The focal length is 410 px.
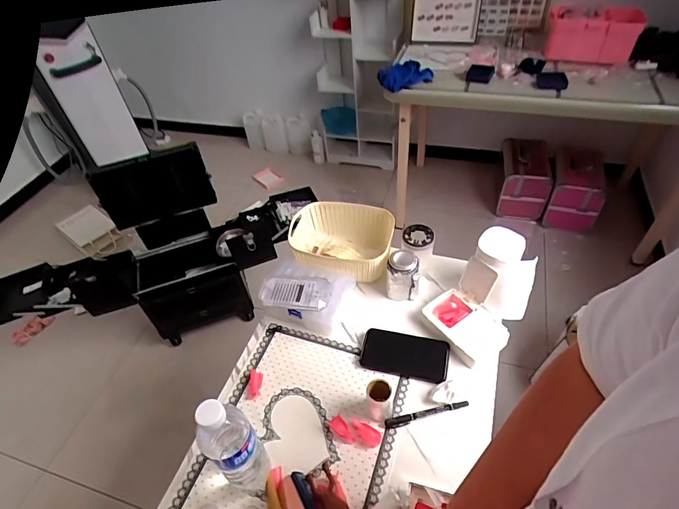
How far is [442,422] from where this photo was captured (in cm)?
65.2

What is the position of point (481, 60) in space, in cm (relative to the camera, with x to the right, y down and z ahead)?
(52.6, -71.8, 152.3)

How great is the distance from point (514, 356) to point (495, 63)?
1.058 meters

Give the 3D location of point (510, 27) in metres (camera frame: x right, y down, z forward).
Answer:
(0.708, -0.941, 1.704)

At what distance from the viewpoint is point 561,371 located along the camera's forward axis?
40.8 cm

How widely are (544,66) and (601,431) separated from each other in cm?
147.7

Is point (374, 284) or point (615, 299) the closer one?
point (615, 299)

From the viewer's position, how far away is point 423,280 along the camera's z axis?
0.856m

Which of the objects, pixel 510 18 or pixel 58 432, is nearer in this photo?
pixel 58 432

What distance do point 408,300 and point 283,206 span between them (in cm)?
86.6

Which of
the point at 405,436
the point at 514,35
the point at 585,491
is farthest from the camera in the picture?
the point at 514,35

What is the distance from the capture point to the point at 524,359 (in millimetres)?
1442

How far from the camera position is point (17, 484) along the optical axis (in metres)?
1.354

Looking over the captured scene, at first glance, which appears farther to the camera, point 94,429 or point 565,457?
point 94,429

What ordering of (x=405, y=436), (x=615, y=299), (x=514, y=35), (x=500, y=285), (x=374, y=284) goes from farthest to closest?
1. (x=514, y=35)
2. (x=374, y=284)
3. (x=500, y=285)
4. (x=405, y=436)
5. (x=615, y=299)

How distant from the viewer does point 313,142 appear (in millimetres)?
2408

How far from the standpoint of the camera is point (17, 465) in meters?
1.369

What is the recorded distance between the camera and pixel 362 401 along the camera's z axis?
686mm

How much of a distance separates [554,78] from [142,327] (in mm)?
1698

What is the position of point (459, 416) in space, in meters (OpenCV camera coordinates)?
(0.191, 0.259, 0.656)

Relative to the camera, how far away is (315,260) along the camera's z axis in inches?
32.14

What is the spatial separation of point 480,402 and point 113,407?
1.388 metres

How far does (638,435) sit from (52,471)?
1696mm
